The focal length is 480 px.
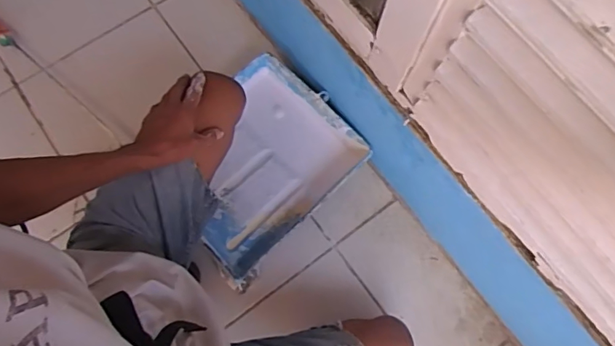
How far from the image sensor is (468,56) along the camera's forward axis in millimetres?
517

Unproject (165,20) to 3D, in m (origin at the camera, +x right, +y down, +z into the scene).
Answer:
(-0.312, -0.333, 1.058)

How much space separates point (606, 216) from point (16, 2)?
119.2cm

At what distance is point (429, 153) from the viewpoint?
0.737 meters

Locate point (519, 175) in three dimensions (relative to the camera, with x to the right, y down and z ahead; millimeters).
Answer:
(249, 3, 566)

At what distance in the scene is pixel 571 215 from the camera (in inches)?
20.91

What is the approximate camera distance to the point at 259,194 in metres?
0.913

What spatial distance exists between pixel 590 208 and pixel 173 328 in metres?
0.456

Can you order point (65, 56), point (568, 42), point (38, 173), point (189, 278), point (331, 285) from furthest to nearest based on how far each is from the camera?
point (65, 56)
point (331, 285)
point (189, 278)
point (38, 173)
point (568, 42)

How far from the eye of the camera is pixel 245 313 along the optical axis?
0.861 meters

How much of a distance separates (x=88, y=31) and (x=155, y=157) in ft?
1.907

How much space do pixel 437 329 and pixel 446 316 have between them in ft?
0.095

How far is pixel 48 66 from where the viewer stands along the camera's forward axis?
1001 mm

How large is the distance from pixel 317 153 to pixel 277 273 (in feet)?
0.778

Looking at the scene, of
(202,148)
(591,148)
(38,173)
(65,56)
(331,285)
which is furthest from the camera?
(65,56)

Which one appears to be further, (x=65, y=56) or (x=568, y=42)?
(x=65, y=56)

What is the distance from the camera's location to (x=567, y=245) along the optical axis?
576mm

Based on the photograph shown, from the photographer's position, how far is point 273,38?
3.511ft

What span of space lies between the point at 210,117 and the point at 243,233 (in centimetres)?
24.8

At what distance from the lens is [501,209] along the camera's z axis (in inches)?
25.56

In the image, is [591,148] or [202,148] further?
[202,148]

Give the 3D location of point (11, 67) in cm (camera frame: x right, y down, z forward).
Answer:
(-61.9, -22.0, 100.9)

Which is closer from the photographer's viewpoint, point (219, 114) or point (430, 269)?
point (219, 114)
